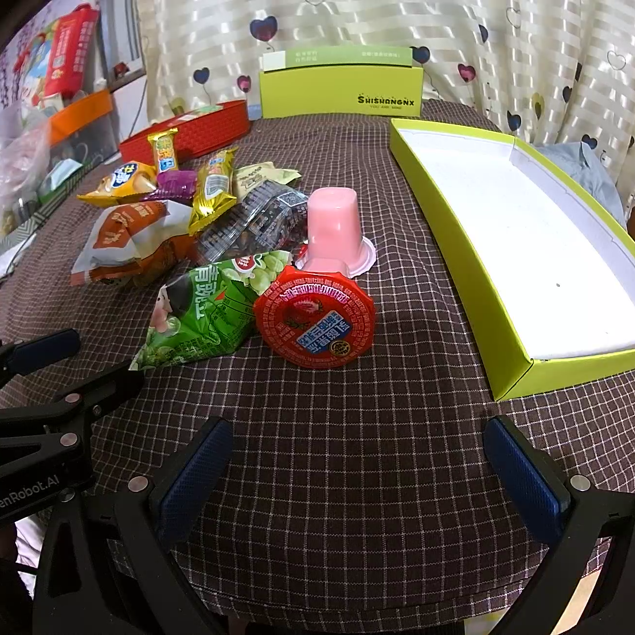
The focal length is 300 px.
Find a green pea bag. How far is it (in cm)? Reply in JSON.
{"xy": [201, 316], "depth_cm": 11.8}
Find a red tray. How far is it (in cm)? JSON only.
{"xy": [201, 135], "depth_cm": 28.6}
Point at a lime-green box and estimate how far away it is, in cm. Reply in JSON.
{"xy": [565, 303], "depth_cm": 14.9}
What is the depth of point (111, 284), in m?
0.167
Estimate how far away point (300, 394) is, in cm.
12.2
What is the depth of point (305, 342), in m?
0.122
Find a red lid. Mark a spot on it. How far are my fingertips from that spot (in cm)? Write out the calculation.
Where the fingertips would meet: pixel (359, 414), depth: about 12.9 cm
Red lid: pixel (315, 320), depth: about 11.6 cm
Ahead = object depth - fingertip depth = 11.6 - 12.9 = -1.3 cm
Right of the fingertips: about -1.7 cm
Down from the fingertips: about -4.1 cm
Straight-line distance = sqrt(ahead^2 + right^2 + down^2) = sqrt((-1.3)^2 + (-1.7)^2 + (-4.1)^2) = 4.6 cm
